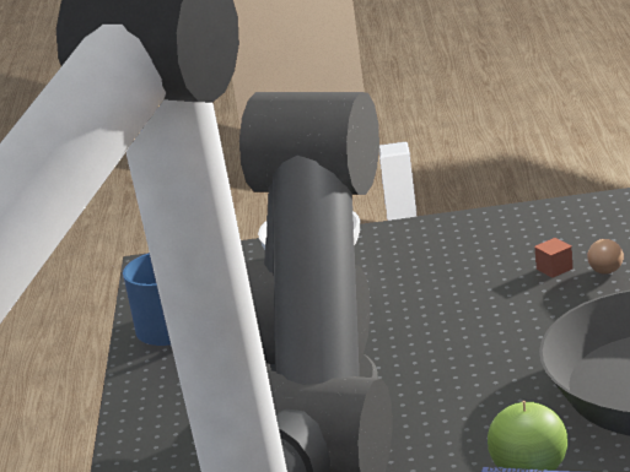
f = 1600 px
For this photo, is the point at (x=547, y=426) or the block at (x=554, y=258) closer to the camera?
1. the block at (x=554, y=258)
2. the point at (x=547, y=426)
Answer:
2
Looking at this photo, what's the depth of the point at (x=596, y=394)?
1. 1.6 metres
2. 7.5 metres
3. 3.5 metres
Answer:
1
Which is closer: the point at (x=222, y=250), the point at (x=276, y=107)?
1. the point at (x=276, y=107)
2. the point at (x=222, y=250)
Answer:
2
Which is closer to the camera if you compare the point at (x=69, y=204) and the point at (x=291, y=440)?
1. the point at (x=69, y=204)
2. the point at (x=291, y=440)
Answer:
1
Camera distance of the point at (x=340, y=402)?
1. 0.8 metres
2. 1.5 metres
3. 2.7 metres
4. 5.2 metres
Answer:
2
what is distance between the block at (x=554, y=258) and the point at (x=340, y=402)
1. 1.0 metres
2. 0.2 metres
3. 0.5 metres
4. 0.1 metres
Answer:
3
